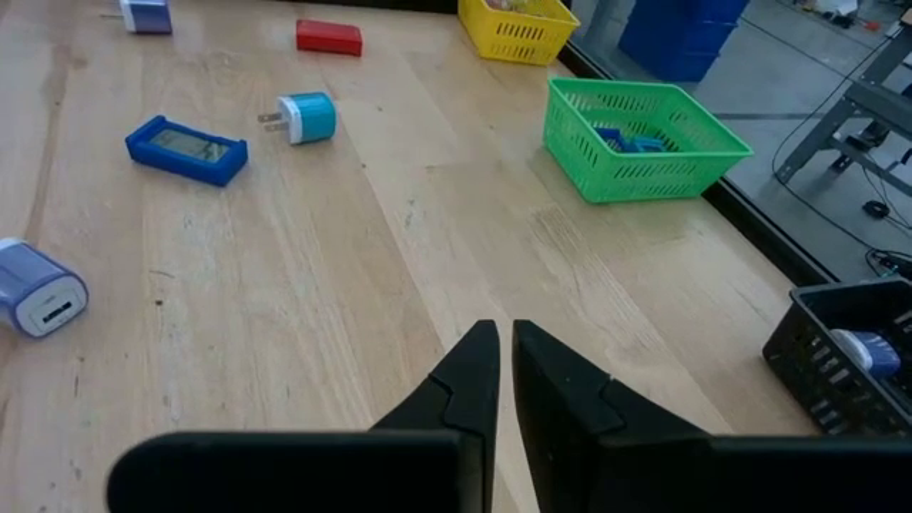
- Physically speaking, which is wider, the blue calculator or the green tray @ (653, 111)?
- The green tray
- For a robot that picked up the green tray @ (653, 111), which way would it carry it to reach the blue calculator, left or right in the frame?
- Left
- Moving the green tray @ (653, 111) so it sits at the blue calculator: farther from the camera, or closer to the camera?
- Closer
